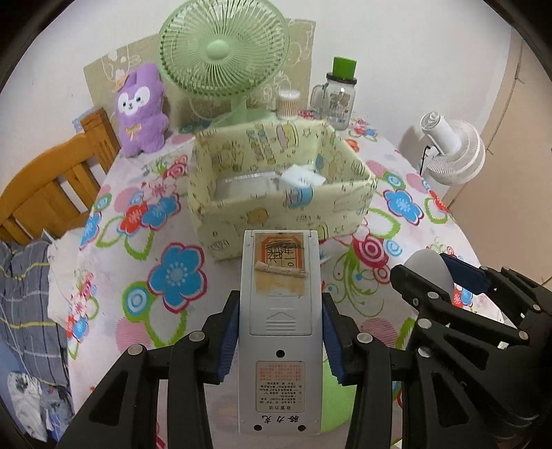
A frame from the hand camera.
Along the viewing direction, how far away is point (176, 242), in millimetres?
Answer: The camera is 270 millimeters from point (176, 242).
What distance is there between point (102, 270) and point (120, 296), in millimetres?
Answer: Estimated: 67 millimeters.
Camera distance of point (102, 270), in millimetres?
Answer: It's 239 millimeters away.
Let me know whether point (292, 419) is farther from the camera than 48 millimeters. Yes or no?
Answer: yes
Could you estimate how far point (383, 160) is from the camera, in millimetres?
Answer: The camera is 398 millimeters from point (383, 160).
which is nearer, point (312, 373) or point (268, 59)
Answer: Looks like point (312, 373).
What distance separates point (120, 296) from the camera, in millimetres?
Answer: 220 millimeters.
